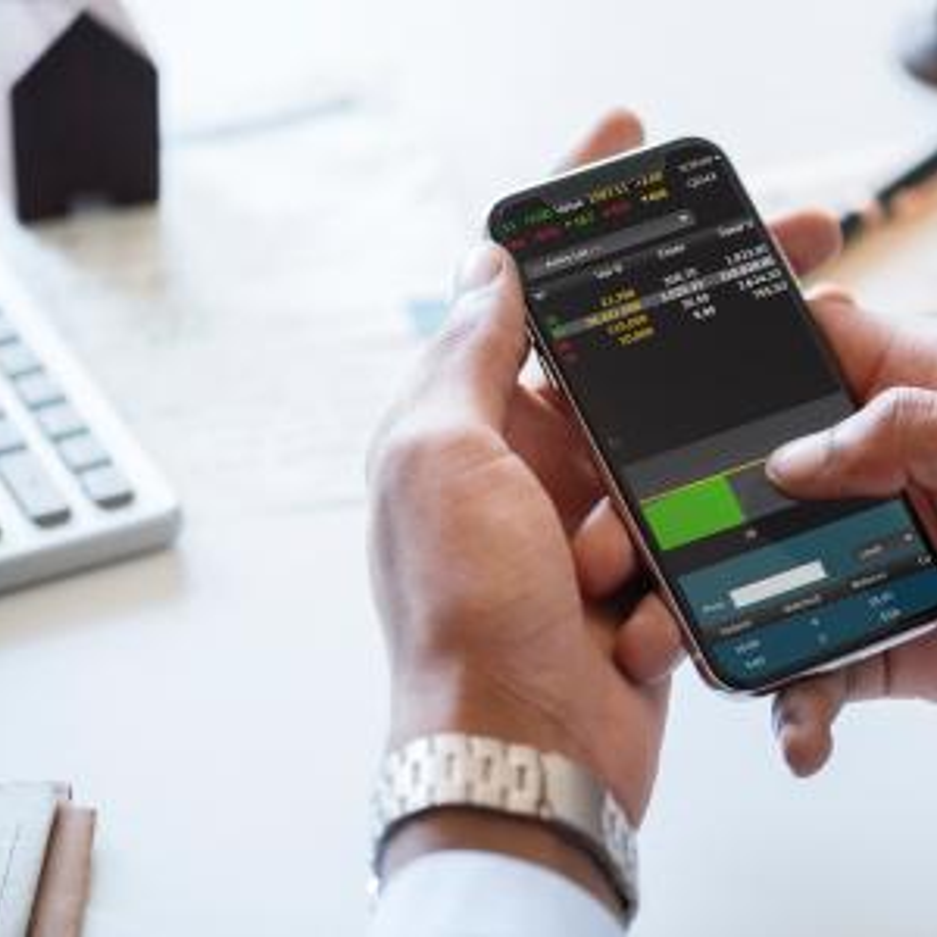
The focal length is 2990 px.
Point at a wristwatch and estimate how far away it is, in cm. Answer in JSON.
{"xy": [507, 794], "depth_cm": 74.1}
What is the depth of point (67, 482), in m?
0.859
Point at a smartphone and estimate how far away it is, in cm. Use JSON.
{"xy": [710, 413], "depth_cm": 82.7}
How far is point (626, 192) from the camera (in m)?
0.843
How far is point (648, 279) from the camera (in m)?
0.837
